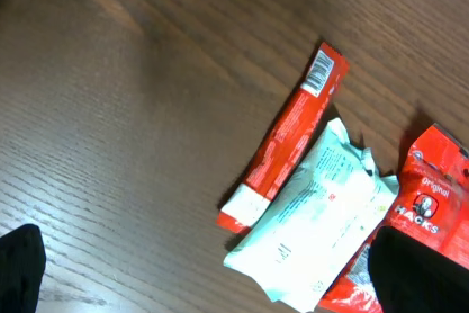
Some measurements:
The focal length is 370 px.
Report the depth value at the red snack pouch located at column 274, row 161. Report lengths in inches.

10.6

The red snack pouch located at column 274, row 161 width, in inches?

1.1

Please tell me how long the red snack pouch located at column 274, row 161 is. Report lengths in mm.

155

